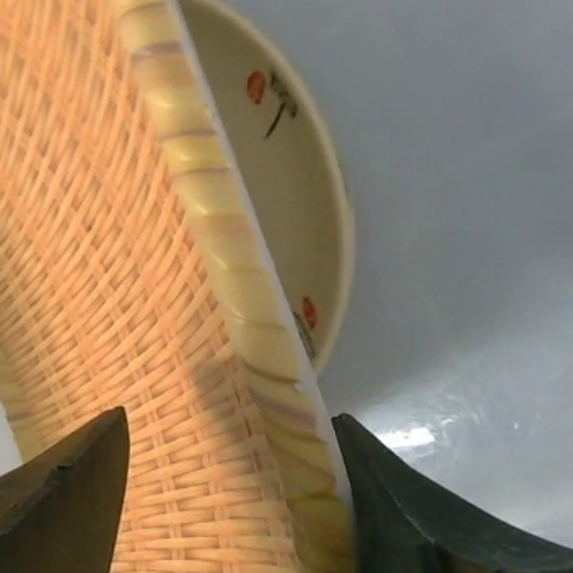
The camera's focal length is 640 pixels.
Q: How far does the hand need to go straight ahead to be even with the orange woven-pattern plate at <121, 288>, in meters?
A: 0.035 m
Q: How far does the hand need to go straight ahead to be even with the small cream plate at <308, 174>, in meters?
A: 0.089 m
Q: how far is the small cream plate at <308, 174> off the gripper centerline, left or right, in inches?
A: right 0.9 in
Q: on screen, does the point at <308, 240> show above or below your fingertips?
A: above
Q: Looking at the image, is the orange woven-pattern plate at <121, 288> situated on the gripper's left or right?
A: left
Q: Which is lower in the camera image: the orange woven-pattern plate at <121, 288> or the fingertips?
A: the fingertips
